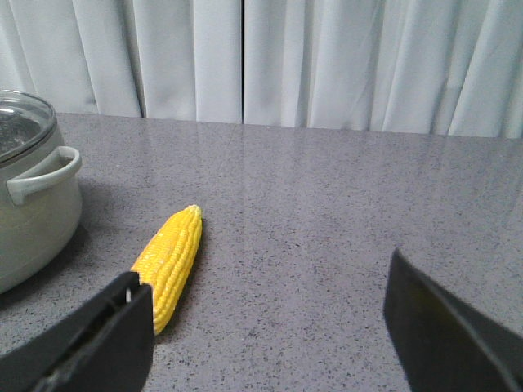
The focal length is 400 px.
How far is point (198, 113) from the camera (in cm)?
77.1
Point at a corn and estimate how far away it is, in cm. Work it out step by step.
Pixel: (164, 265)
Edge pixels: (140, 255), (188, 274)
Apparent size = √((188 - 140)² + (274 - 255)²) = 52 px
Physical size ≈ 4.9 cm
Distance from the camera = focal length · physical size / apparent size = 400 · 4.9 / 52 = 37.7 cm
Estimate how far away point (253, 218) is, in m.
0.509
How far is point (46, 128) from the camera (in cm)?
39.3
